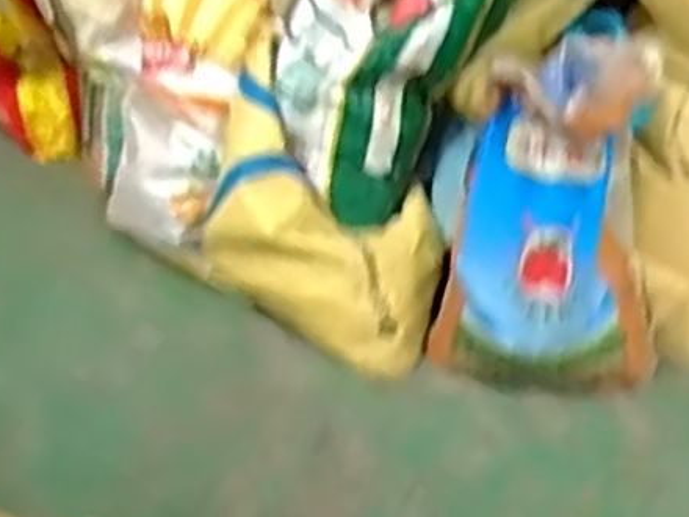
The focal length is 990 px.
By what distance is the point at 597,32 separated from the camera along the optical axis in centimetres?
136.8

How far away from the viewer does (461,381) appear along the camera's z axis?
156.2cm

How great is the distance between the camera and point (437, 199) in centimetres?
162.9

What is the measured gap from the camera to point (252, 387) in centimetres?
167.9

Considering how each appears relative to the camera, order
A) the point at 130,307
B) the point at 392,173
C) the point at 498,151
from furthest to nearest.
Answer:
the point at 130,307 > the point at 392,173 > the point at 498,151

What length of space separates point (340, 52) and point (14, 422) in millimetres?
786

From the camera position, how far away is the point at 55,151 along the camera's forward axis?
2.150 m

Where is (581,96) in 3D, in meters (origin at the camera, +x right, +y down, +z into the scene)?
(0.308, -0.212, 1.248)

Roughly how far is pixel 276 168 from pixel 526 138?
1.400ft

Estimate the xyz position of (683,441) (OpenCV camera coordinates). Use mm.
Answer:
(504, 273, 1429)

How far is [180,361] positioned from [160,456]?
167mm

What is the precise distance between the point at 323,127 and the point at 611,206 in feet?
1.508

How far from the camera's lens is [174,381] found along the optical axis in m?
1.715

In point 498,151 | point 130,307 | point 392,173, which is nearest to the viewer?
point 498,151

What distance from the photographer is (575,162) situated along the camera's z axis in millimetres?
1325

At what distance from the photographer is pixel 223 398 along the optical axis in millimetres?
1687

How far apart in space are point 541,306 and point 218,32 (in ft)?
2.186

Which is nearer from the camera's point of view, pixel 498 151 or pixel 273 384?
pixel 498 151

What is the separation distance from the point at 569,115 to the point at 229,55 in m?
0.603

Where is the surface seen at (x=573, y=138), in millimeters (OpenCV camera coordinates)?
(307, -161, 1291)

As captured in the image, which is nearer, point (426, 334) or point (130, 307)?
point (426, 334)

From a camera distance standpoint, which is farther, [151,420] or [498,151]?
[151,420]

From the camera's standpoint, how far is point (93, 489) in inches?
63.95
